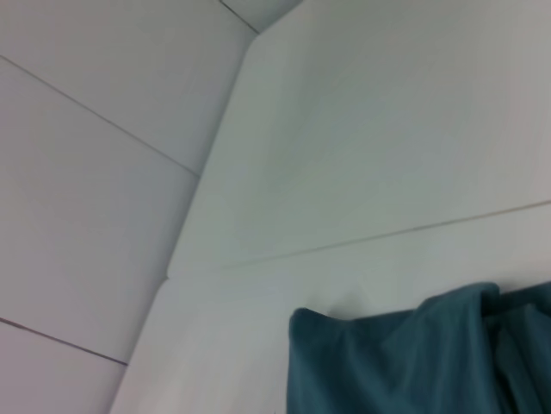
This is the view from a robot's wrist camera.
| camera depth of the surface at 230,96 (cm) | 112.1 |
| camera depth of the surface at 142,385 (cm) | 79.4 |
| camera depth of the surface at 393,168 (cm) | 59.3 |
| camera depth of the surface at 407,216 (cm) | 53.8 |
